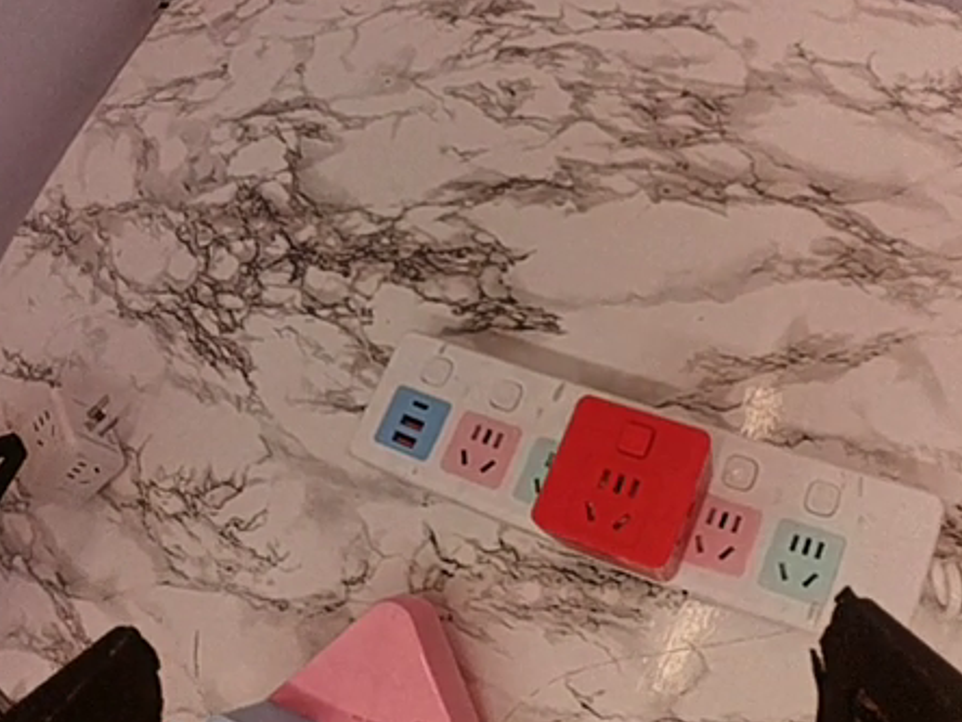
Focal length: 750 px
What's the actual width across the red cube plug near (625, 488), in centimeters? 6.1
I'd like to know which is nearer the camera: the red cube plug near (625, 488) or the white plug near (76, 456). red cube plug
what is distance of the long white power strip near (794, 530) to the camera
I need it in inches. 12.2
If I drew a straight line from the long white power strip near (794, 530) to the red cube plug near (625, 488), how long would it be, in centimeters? 9.5
